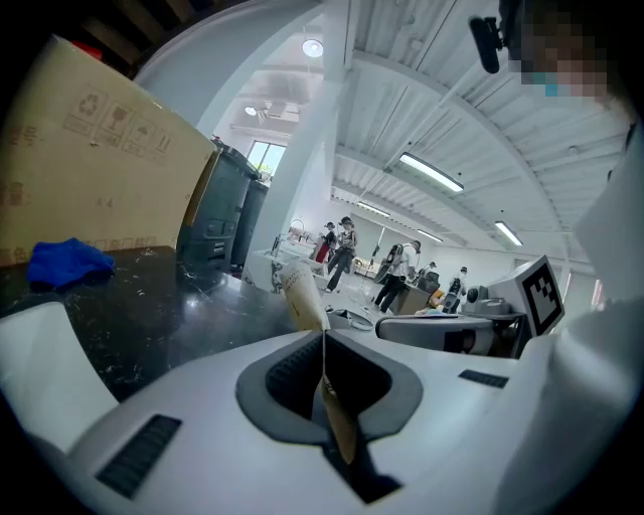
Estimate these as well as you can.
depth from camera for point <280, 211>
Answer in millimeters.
1204
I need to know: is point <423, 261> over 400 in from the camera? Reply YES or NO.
NO
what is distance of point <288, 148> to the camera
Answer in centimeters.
115.0
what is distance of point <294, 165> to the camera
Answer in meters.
1.165
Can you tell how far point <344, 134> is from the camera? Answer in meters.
2.189
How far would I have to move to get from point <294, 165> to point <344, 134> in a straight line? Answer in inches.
70.7
